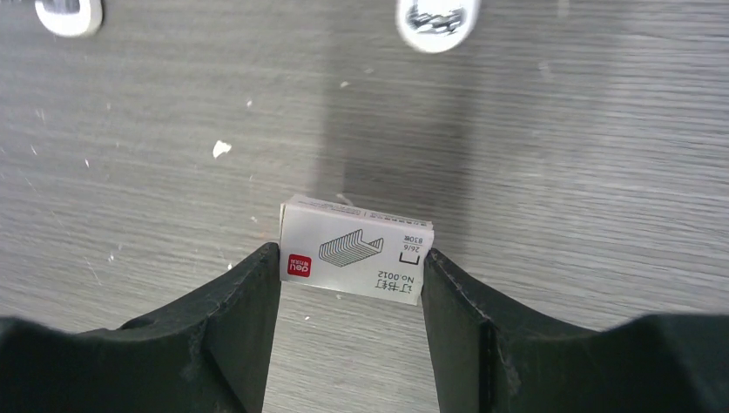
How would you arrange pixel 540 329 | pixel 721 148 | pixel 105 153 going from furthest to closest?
pixel 105 153, pixel 721 148, pixel 540 329

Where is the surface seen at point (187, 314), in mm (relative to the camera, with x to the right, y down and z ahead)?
(-37, 23, 79)

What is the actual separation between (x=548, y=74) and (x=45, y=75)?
0.767 feet

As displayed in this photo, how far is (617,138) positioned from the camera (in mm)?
142

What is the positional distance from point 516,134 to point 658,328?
12.3 centimetres

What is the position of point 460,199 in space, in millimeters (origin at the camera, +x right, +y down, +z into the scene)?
(41, -3, 161)

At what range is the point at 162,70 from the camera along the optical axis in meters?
0.172

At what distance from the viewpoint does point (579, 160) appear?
0.482 ft

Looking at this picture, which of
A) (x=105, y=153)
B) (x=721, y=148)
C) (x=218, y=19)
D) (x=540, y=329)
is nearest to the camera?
(x=540, y=329)

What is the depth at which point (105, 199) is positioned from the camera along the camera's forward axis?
0.203 meters

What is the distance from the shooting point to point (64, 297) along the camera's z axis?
0.770 ft

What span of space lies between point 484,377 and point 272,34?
0.148 m

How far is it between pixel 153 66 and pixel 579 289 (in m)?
0.216

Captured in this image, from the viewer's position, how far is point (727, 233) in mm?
144

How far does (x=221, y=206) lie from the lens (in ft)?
0.616

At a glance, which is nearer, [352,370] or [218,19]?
[218,19]

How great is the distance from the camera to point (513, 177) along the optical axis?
154 mm

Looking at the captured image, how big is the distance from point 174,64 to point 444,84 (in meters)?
0.121

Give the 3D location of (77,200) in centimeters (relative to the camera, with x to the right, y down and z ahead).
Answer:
(-16.1, -0.3, 20.7)

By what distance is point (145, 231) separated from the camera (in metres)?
0.204

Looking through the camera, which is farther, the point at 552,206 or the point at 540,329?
the point at 552,206

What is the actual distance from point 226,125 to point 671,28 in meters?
0.175

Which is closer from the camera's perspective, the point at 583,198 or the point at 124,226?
the point at 583,198
